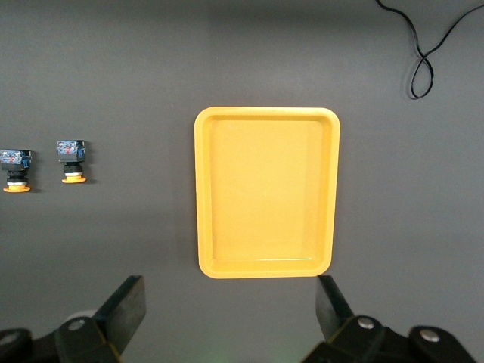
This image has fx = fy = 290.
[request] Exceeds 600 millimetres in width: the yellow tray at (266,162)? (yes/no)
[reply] no
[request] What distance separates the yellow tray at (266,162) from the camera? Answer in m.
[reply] 0.572 metres
